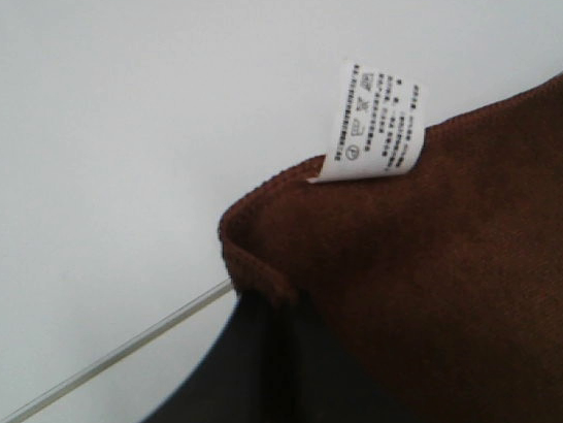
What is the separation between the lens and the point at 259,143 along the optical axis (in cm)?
24.6

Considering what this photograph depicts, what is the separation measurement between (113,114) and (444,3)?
0.187 m

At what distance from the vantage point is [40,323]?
22.3cm

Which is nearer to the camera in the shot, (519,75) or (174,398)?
(174,398)

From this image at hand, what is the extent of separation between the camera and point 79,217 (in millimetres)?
251

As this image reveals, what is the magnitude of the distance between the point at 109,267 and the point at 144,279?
2.0 cm

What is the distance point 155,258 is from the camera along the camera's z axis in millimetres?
226

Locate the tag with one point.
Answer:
[371,123]

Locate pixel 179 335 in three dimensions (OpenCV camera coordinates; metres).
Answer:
(-0.040, 0.049, 0.203)

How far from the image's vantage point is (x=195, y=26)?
305mm

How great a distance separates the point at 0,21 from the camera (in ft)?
1.208

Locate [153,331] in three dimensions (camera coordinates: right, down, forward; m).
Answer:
(-0.052, 0.049, 0.208)

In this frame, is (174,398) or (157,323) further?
(157,323)

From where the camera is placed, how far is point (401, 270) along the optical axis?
198 mm

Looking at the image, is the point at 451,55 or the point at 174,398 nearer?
the point at 174,398

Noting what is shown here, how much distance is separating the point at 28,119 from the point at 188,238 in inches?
5.75

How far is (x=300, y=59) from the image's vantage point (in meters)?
0.268
